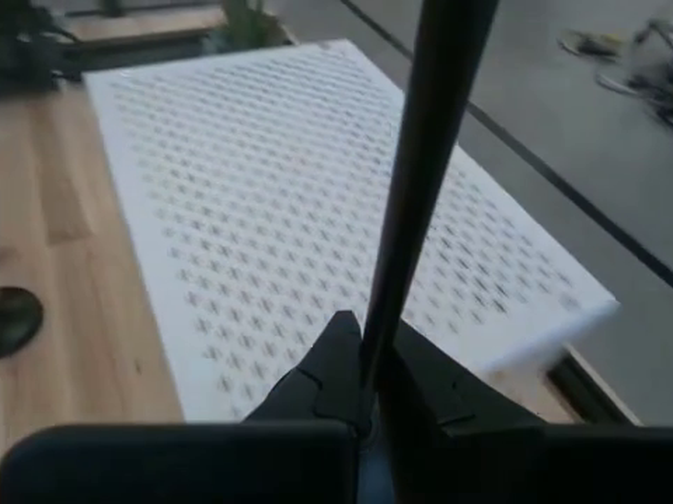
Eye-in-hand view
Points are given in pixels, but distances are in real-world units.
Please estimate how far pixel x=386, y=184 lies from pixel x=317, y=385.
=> roughly 0.237 metres
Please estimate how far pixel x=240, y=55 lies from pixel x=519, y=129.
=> roughly 2.079 metres
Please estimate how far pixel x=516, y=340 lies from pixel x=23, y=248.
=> roughly 0.426 metres
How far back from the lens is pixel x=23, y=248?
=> roughly 0.414 metres
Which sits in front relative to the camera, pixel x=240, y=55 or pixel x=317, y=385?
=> pixel x=317, y=385
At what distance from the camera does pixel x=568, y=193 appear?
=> roughly 1.909 metres
